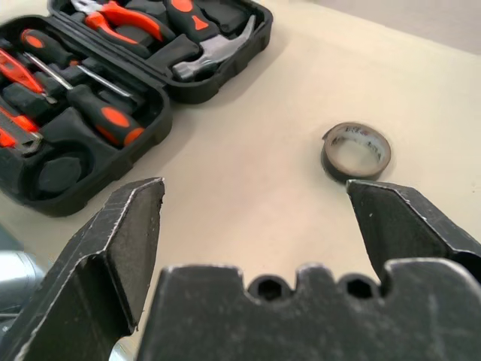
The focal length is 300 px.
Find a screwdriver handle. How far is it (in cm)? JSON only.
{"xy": [117, 127], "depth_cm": 24.1}
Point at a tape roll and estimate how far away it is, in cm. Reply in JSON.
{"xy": [363, 134], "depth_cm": 23.6}
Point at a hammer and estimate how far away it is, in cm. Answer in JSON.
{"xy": [186, 15], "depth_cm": 30.8}
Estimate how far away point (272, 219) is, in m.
0.218
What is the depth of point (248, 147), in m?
0.252
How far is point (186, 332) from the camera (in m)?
0.042
